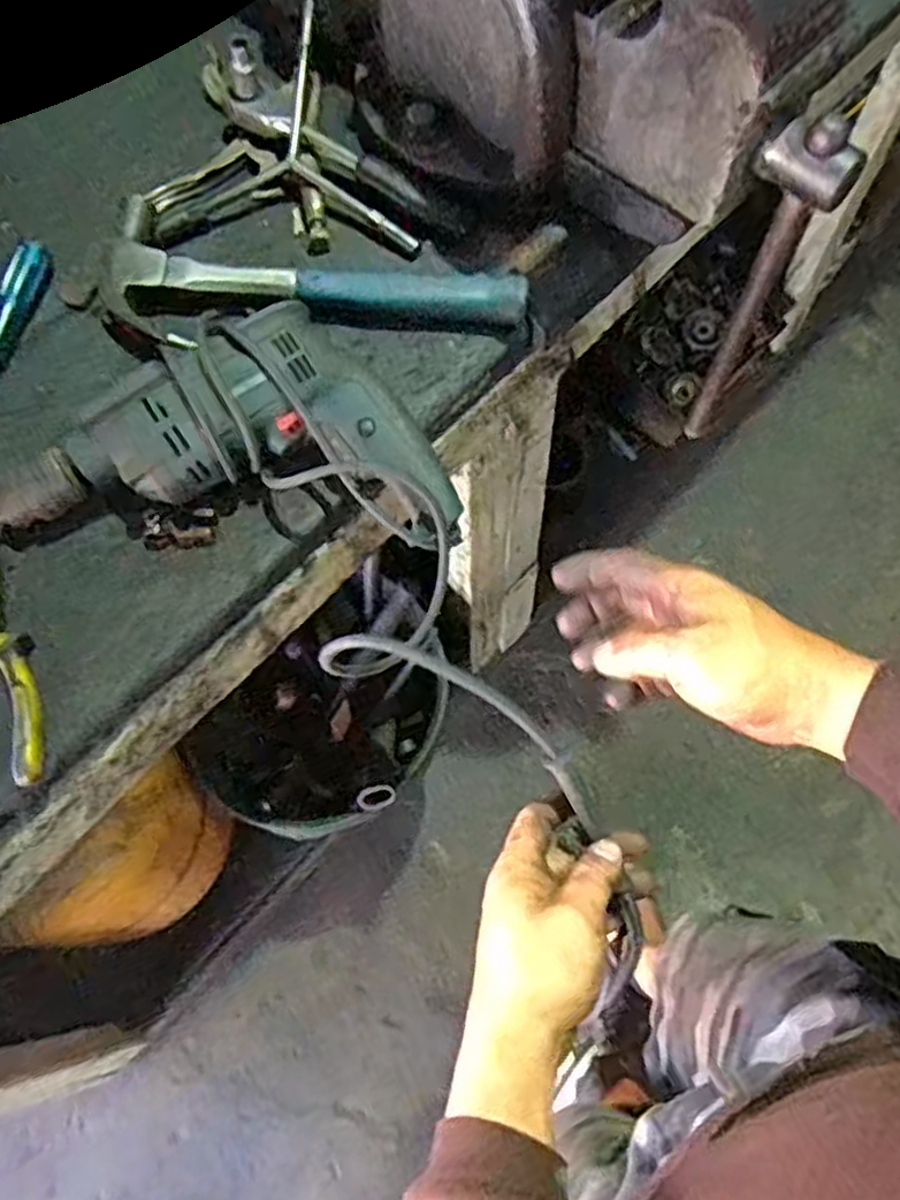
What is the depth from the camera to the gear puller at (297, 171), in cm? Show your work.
Edges: (127, 208), (429, 208)
True span across the view ≈ 24.7 cm
Span in pixels = 429 - 127 = 302 px
Focal length ≈ 820 px
Depth = focal length * true span / span in pixels = 820 * 24.7 / 302 = 67.1 cm
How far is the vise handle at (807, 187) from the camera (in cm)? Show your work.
Edges: (854, 146), (684, 431)
True span across the view ≈ 27.4 cm
Span in pixels = sqrt((854 - 684)^2 + (431 - 146)^2) = 332 px
Depth = focal length * true span / span in pixels = 820 * 27.4 / 332 = 67.7 cm
